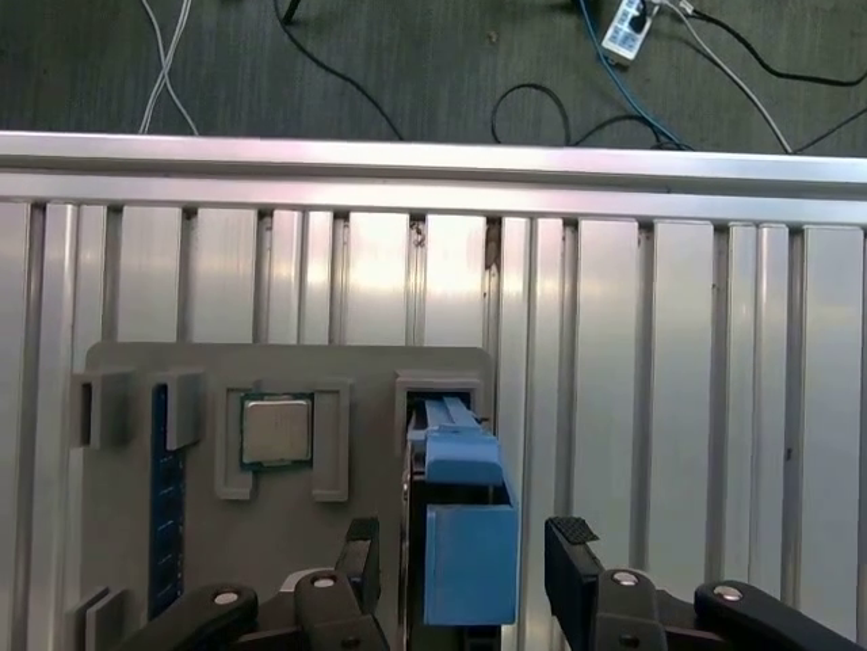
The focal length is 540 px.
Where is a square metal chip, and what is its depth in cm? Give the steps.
Pixel: (275, 433)
Endpoints: (276, 396), (276, 465)
Size in pixels = 465 - 396 = 69 px
True size: about 3.4 cm
Depth = focal length * true size / size in pixels = 540 * 3.4 / 69 = 26.6 cm
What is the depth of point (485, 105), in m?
1.134
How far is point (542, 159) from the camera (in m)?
0.281
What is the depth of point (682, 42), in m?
1.135
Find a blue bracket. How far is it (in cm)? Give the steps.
Pixel: (470, 539)
Endpoints: (426, 515), (517, 507)
Size in pixels = sqrt((517 - 426)^2 + (515 - 507)^2) = 91 px
True size: about 2.0 cm
Depth = focal length * true size / size in pixels = 540 * 2.0 / 91 = 11.9 cm
